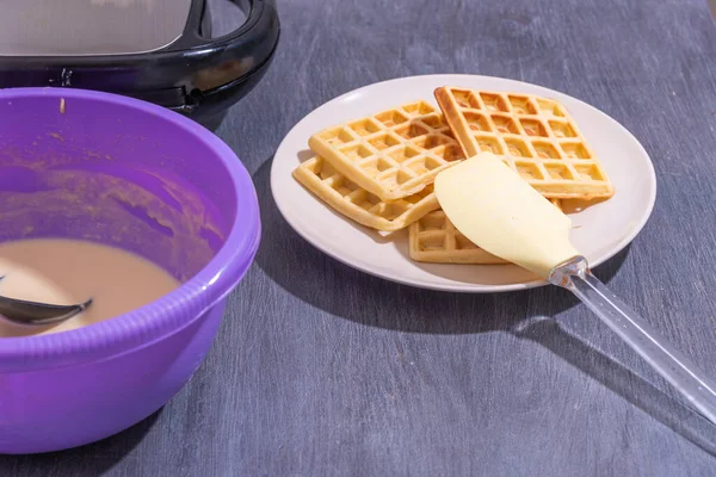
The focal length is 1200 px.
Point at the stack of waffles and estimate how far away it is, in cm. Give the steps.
Position in the image: (432, 144)
Endpoints: (298, 180), (587, 144)
Apparent size = √((587 - 298)² + (180 - 144)²) = 291 px
Actual size ≈ 19.8 cm
Depth = focal length × actual size / apparent size = 1200 × 19.8 / 291 = 81.6 cm
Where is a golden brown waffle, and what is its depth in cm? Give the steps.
Position in the image: (526, 140)
Endpoints: (436, 90), (612, 189)
Apparent size = √((612 - 436)² + (189 - 90)²) = 202 px
Actual size ≈ 14.1 cm
Depth = focal length × actual size / apparent size = 1200 × 14.1 / 202 = 83.8 cm
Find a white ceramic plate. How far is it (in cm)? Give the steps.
Position in the image: (393, 254)
Endpoints: (271, 186), (654, 193)
Apparent size = √((654 - 271)² + (193 - 186)²) = 383 px
Actual size ≈ 24.9 cm
Depth = focal length × actual size / apparent size = 1200 × 24.9 / 383 = 78.0 cm
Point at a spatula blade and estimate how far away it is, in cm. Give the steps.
Position in the image: (505, 214)
Endpoints: (443, 171), (568, 259)
Apparent size = √((568 - 443)² + (259 - 171)²) = 153 px
Actual size ≈ 9.5 cm
Depth = focal length × actual size / apparent size = 1200 × 9.5 / 153 = 74.5 cm
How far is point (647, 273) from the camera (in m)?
0.776
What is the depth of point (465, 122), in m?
0.826
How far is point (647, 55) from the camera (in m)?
1.010
